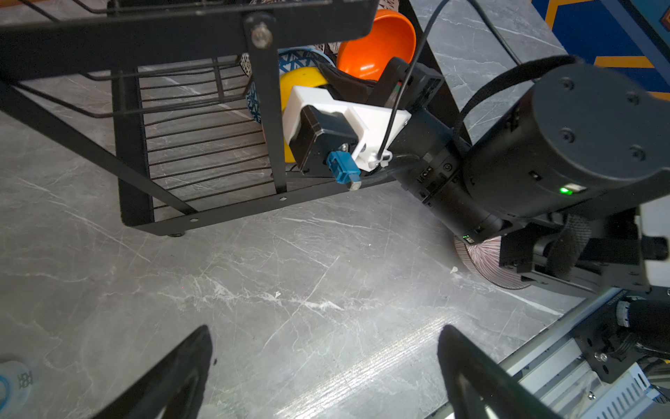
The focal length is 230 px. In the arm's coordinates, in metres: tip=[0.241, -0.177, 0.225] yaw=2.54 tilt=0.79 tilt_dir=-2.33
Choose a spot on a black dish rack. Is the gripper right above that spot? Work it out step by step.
Black dish rack: at (199, 166)
Where the gripper would land: (302, 302)
Offset right in the image ≈ -0.143 m
Offset up in the image ≈ 0.161 m
Image right, in the arm's axes = (cos(yaw), sin(yaw)) = (cos(2.54), sin(2.54)) = (-0.824, 0.566)
Image up, in the arm's axes = (-sin(yaw), cos(yaw)) = (-0.566, -0.824)
Move = offset right * image right + offset up * image up = -0.143 * (-0.824, 0.566) + 0.161 * (-0.566, -0.824) = (0.027, -0.214) m
New position = tip + move = (0.241, -0.177) + (0.027, -0.214) = (0.268, -0.391) m
Distance to move = sqrt(0.027^2 + (-0.214)^2) = 0.216 m
Lined up (within 0.02 m)? 0.216 >= 0.02, so no
